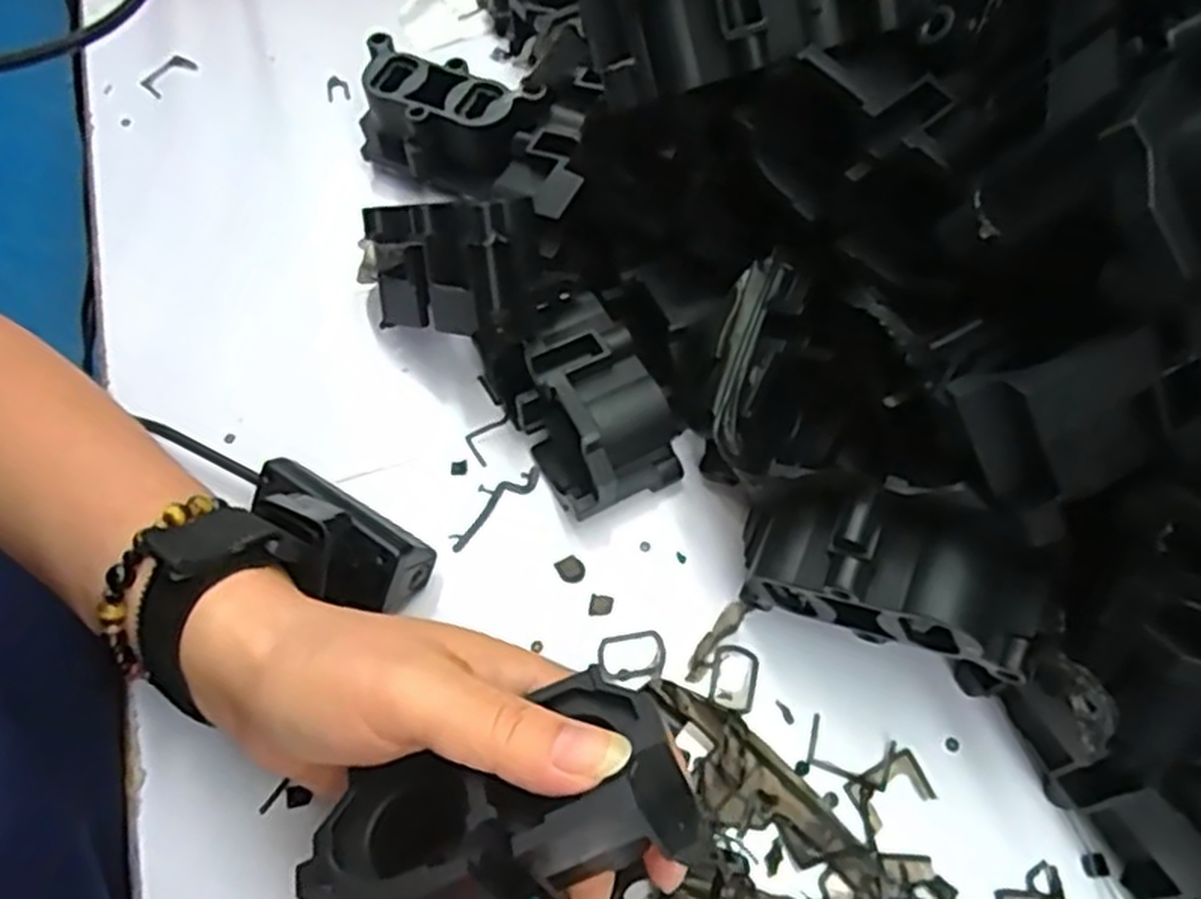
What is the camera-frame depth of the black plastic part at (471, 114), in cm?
42.7
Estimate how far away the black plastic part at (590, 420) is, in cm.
35.2
